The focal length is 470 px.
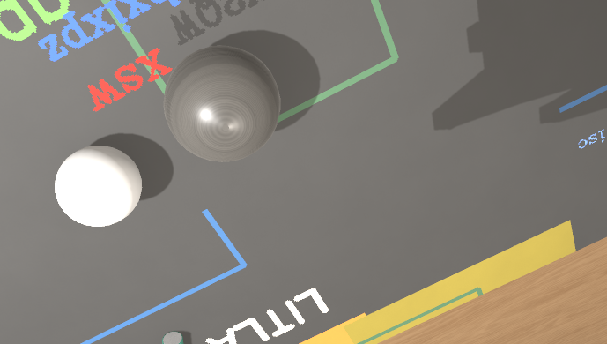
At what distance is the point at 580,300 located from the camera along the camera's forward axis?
4.608 ft

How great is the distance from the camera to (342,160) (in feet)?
0.959

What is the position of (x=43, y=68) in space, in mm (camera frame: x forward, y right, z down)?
(232, -131, -52)

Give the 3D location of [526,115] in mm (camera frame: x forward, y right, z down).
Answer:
(302, 141, -36)

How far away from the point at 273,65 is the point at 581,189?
9.56 inches

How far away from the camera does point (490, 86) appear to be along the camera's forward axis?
0.287 m

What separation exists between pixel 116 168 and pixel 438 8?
0.190 metres

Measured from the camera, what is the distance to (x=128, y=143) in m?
0.260

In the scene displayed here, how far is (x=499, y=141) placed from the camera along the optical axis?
308 mm

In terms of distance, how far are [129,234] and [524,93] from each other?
26.0 centimetres

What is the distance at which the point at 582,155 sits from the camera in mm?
327

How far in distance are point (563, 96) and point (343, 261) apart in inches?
7.02

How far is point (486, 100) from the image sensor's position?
291mm

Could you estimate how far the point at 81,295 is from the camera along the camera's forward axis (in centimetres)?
30.5
